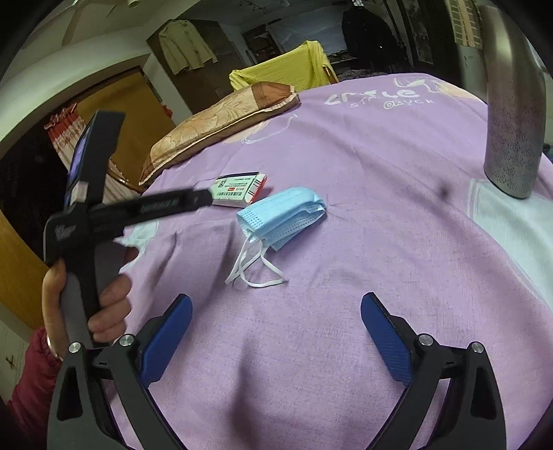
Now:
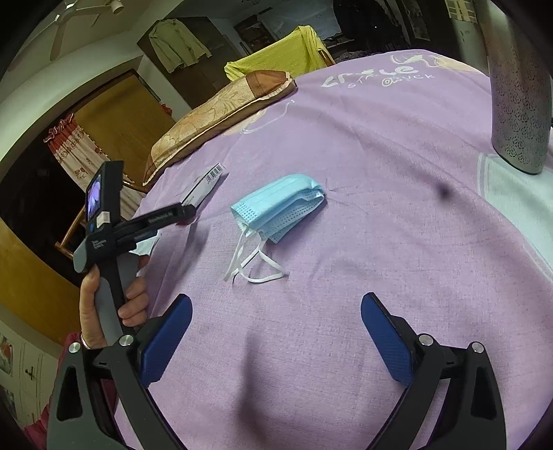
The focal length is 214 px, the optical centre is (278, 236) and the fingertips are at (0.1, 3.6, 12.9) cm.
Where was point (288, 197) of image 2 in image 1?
[293, 208]
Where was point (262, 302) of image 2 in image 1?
[261, 305]
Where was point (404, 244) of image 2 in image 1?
[397, 258]
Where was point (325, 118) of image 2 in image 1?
[327, 136]
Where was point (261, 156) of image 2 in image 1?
[263, 167]
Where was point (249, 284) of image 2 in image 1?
[249, 288]
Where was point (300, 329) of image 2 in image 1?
[299, 332]
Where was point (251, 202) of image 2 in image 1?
[258, 210]
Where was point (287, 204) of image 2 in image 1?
[291, 215]
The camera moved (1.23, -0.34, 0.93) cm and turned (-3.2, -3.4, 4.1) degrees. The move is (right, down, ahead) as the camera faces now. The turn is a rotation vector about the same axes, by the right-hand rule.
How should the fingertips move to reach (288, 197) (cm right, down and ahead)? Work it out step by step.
Match in image 1: (293, 208)
Lens distortion: small
With the camera's turn undone = (293, 208) rotated by (3.2, 3.4, -4.1) degrees = (304, 194)
Shift in x = 304 - 288 = 16 px
Pixels from centre = 304 - 278 = 26 px
Depth = (focal length * move right - pixels from centre * move ahead) / shift = (214 * 1.23 - 26 * 0.93) / 16 = (263.22 - 24.18) / 16 = 239.04 / 16 = 14.9 cm
Right of the camera = (x - centre x) * depth / focal length = (288 - 278) * 14.9 / 214 = 0.7 cm
Down from the camera = (y - centre y) * depth / focal length = (197 - 236) * 14.9 / 214 = -2.7 cm
From the fingertips = (right, down, depth) - fingertips = (0.7, -2.7, 14.9) - (0.1, 3.6, 12.9) = (0.6, -6.3, 2.0) cm
Between the fingers? no
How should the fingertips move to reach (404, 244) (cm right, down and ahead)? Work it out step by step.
Match in image 1: (397, 258)
Lens distortion: large, but it has little effect on this depth
With the camera's turn undone = (397, 258) rotated by (3.2, 3.4, -4.1) degrees = (415, 237)
Shift in x = 415 - 404 = 11 px
Pixels from centre = 415 - 278 = 137 px
Depth = (focal length * move right - pixels from centre * move ahead) / shift = (214 * 1.23 - 137 * 0.93) / 11 = (263.22 - 127.41) / 11 = 135.81 / 11 = 12.3 cm
Right of the camera: about 8.2 cm
Down from the camera: about 0.5 cm
From the fingertips = (right, down, depth) - fingertips = (8.2, 0.5, 12.3) - (0.1, 3.6, 12.9) = (8.1, -3.1, -0.6) cm
Between the fingers? no
